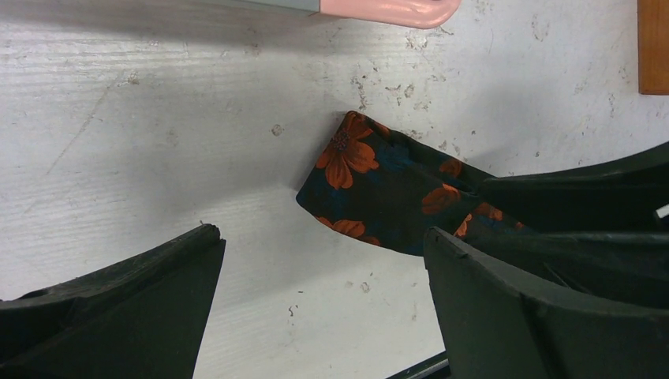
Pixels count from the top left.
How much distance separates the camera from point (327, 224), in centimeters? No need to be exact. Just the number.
23
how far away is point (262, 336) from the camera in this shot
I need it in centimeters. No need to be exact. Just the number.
24
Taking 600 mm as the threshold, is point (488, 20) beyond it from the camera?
no
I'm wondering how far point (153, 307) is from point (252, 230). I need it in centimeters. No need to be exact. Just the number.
12
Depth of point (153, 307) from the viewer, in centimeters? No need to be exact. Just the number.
9
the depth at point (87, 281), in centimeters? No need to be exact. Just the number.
8
